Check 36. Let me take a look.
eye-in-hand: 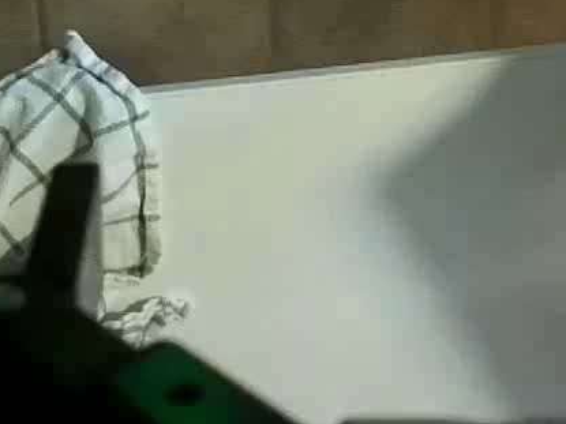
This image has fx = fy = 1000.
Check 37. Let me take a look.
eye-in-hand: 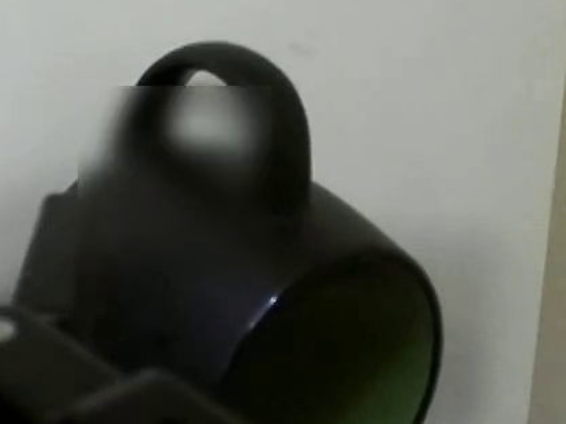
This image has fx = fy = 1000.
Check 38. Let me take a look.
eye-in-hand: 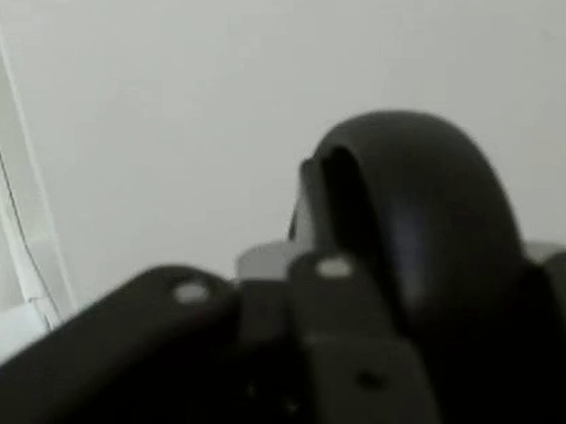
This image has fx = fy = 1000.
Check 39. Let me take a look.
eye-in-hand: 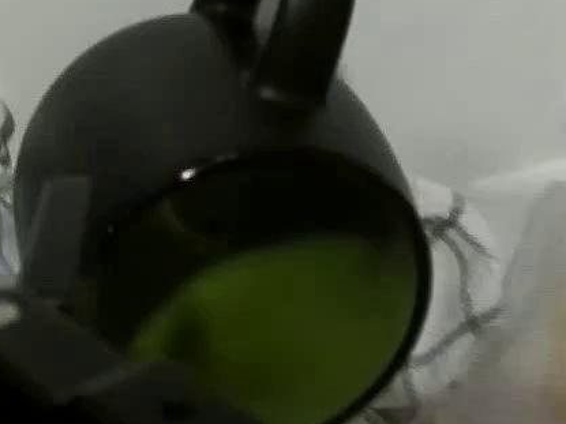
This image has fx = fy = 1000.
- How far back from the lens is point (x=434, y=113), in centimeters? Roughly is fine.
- 36 centimeters, roughly.
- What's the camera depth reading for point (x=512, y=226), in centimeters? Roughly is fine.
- 39 centimeters from the camera.
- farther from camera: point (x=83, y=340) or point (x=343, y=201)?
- Point (x=343, y=201), I'd say.
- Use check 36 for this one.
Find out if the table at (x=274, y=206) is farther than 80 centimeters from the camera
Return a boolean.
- False
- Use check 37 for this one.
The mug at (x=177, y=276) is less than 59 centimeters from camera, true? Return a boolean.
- True
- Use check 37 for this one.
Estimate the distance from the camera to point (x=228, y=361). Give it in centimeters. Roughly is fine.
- Estimated at 25 centimeters.
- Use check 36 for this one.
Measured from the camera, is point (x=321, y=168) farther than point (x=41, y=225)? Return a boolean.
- True
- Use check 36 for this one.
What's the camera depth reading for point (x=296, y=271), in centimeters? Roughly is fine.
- I'd say 64 centimeters.
